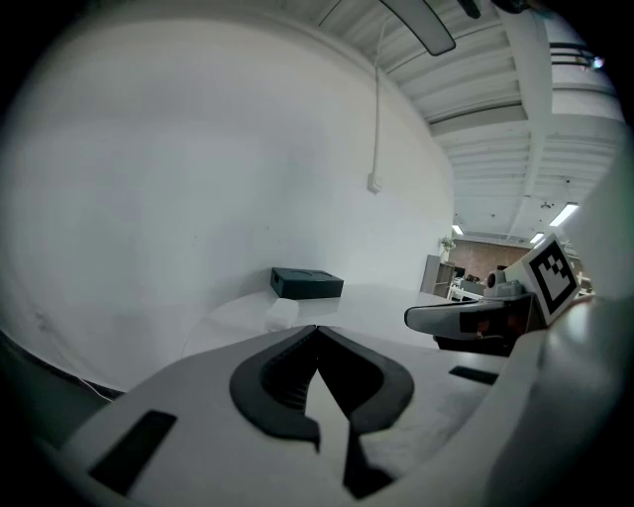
Q: What's the as-the-crow-flies distance from the surface at <297, 142> to the surface at <308, 260>? Answer in cm.
A: 49.6
Q: Okay, the surface at <308, 260> versus the surface at <357, 274>: which one's closer to the camera?
A: surface at <308, 260>
Q: the depth at the surface at <207, 344>? Answer in cm.
A: 20.1
Q: please estimate depth for the surface at <278, 282>
Answer in cm.
A: 47.1
Q: Along the viewing direction, how far away is the surface at <236, 262>? Answer in cm.
A: 48.5
Q: Check whether the distance from the camera to the surface at <297, 142> is below 20 cm. (Y/N)
A: N.
Q: From the camera, how far is the surface at <218, 170>? Answer in cm.
A: 40.3
Q: what's the real distance the surface at <357, 274> to the surface at <278, 282>
Answer in cm.
A: 47.4
